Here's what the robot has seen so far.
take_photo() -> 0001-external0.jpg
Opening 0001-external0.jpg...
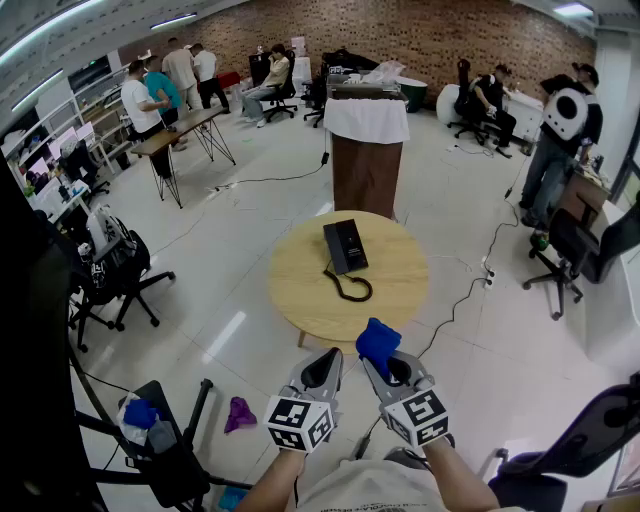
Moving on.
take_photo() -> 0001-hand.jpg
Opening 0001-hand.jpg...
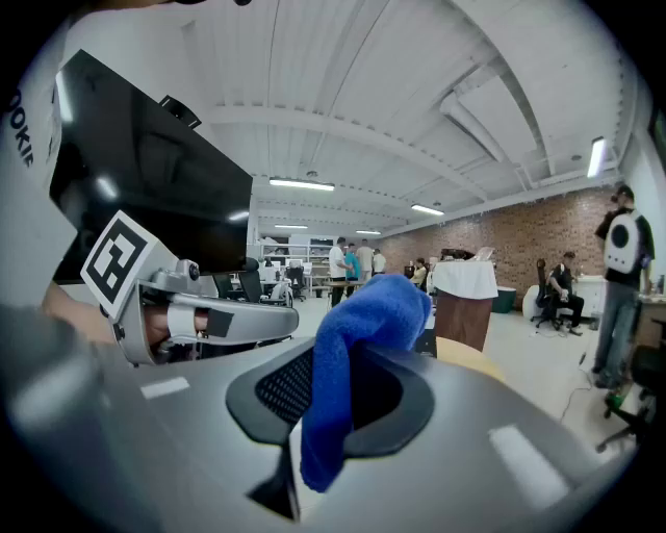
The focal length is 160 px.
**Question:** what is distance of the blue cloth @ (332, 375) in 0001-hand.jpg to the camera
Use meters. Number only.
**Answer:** 0.08

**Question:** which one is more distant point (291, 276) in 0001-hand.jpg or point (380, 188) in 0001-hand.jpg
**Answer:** point (291, 276) in 0001-hand.jpg

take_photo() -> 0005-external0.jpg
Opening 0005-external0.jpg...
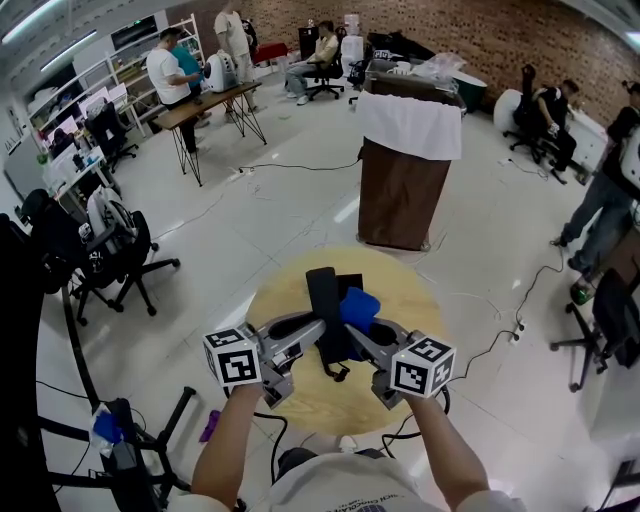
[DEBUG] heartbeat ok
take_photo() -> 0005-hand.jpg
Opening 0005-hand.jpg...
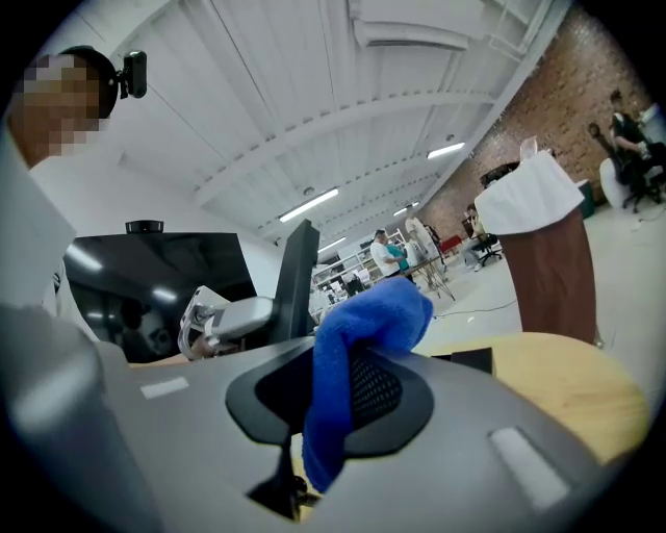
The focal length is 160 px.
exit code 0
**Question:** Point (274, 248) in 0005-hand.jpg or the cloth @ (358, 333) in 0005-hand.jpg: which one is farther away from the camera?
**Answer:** point (274, 248) in 0005-hand.jpg

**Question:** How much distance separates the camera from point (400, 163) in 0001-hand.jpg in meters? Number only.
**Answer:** 2.51

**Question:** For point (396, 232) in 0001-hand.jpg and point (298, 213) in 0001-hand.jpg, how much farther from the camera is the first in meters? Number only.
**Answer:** 1.11

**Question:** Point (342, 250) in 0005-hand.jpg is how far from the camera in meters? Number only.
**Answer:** 4.74

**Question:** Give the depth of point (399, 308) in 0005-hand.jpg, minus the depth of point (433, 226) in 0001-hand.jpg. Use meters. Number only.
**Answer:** -4.55

